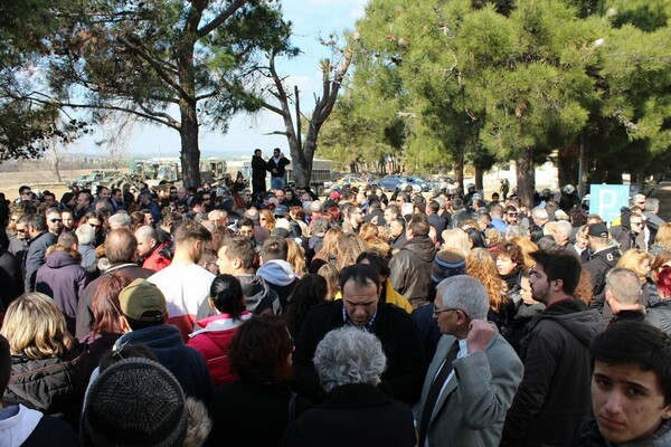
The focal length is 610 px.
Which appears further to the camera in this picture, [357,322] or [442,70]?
[442,70]

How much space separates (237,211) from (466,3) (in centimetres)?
734

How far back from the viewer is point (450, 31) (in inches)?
579

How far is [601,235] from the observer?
267 inches

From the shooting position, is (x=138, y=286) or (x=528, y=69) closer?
(x=138, y=286)

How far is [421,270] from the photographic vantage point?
5.96 meters

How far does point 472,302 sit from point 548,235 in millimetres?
4830

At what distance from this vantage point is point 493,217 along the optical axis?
394 inches

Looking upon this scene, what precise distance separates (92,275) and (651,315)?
16.4 ft

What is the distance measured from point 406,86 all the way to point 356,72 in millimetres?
4641

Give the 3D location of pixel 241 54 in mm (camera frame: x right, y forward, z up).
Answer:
(-2584, 16688, 4633)

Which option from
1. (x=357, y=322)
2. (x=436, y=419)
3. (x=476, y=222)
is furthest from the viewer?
(x=476, y=222)

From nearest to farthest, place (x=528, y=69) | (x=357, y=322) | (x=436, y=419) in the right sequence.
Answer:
(x=436, y=419)
(x=357, y=322)
(x=528, y=69)

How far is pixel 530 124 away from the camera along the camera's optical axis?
13859 millimetres

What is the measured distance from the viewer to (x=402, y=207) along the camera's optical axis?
11.6 metres

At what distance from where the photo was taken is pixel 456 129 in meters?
17.3

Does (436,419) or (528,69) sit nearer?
(436,419)

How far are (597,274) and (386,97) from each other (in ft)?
49.0

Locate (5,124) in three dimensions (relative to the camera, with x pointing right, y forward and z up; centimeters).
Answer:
(-668, 1234, 200)

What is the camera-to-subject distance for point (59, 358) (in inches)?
128

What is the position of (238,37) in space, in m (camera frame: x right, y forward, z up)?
(-2.62, 16.55, 5.05)

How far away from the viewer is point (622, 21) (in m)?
19.0

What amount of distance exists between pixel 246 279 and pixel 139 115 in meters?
14.9
